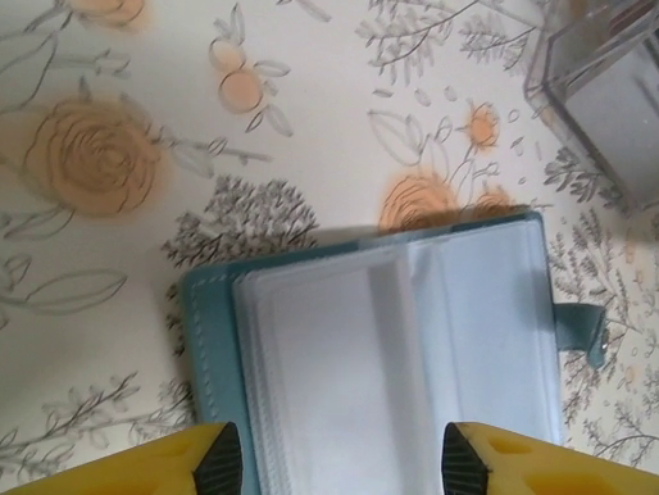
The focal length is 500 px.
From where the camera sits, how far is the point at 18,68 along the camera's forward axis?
107 mm

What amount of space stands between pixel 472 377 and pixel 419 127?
8.9 cm

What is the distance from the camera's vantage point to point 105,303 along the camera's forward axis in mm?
115

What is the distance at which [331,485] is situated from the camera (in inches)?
5.43

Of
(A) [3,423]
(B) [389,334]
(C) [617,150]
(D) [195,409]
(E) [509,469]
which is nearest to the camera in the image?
(E) [509,469]

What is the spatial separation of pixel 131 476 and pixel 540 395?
6.86 inches

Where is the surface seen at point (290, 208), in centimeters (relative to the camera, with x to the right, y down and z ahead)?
(-1.1, -1.1, 14.5)

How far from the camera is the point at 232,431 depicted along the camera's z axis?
86mm

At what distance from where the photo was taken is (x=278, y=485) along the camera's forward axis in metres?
0.128

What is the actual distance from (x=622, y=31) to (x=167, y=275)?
204 mm

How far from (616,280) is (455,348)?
0.474 ft

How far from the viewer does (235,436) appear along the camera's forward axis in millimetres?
87

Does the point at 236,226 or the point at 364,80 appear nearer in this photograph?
the point at 236,226

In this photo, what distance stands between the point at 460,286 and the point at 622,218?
0.152 meters

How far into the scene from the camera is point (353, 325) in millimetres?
145

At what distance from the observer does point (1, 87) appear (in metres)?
0.105

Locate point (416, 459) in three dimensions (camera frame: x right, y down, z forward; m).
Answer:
(0.027, 0.067, 0.154)

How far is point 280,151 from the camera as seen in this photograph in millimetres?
144

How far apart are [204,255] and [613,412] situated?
23.3cm

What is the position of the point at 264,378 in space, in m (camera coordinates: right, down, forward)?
(-0.017, 0.034, 0.128)

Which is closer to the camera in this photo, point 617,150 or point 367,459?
point 367,459

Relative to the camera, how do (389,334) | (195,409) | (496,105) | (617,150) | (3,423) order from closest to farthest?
(3,423)
(195,409)
(389,334)
(496,105)
(617,150)

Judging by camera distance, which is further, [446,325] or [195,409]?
[446,325]
